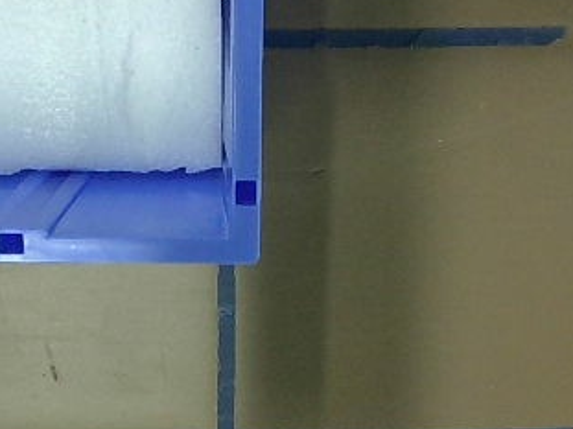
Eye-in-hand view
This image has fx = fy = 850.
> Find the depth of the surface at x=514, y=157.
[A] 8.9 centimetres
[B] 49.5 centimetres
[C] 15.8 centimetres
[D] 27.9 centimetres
B
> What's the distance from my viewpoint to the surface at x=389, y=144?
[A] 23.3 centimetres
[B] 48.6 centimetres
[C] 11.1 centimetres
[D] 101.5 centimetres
B
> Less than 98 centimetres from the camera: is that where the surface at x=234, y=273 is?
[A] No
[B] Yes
B
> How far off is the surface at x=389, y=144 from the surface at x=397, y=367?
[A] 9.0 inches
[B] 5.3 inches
B
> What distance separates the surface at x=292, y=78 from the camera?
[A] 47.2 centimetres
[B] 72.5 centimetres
A
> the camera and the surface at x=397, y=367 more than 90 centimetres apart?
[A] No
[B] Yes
A
